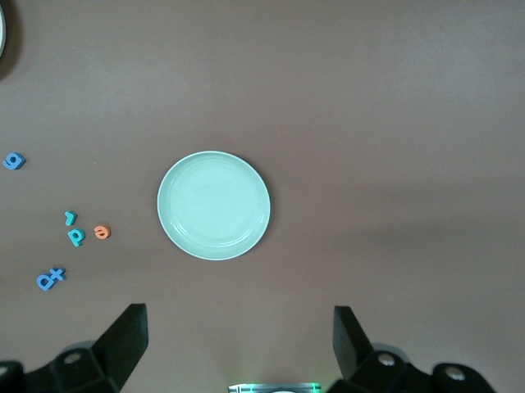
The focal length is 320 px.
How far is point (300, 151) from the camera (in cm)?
55.2
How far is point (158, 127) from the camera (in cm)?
55.0
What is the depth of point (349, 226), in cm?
58.1
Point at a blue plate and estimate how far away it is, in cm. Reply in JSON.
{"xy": [214, 198], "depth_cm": 57.4}
